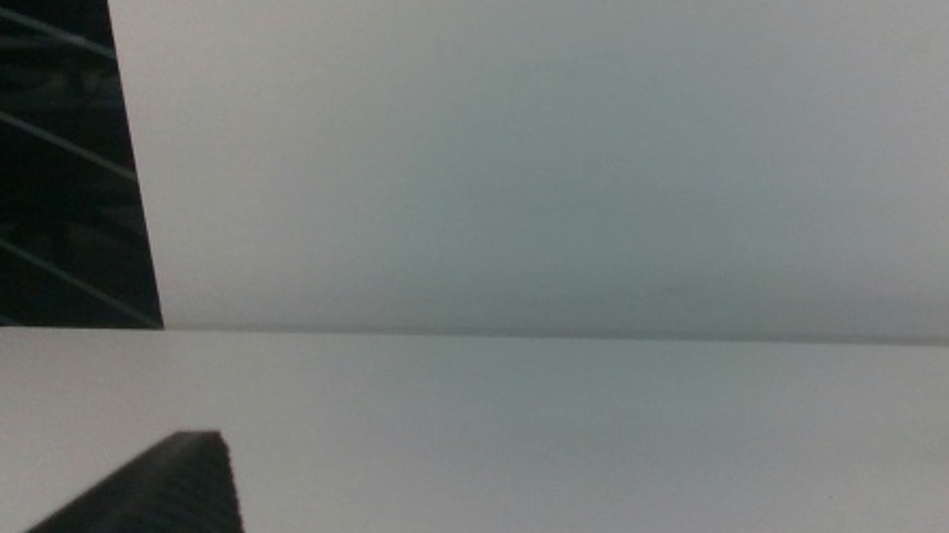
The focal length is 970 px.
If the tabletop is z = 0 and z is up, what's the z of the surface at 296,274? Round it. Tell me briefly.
Its height is 2 cm.
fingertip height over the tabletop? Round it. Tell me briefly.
I'd estimate 21 cm.
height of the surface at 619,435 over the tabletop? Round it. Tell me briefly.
Its height is 0 cm.
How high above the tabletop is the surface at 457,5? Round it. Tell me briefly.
It's 20 cm up.
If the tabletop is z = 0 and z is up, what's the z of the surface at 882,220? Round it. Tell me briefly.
It's 6 cm up.
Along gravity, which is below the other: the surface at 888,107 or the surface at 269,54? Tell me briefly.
It's the surface at 888,107.
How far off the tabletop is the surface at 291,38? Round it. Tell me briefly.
It's 17 cm up.
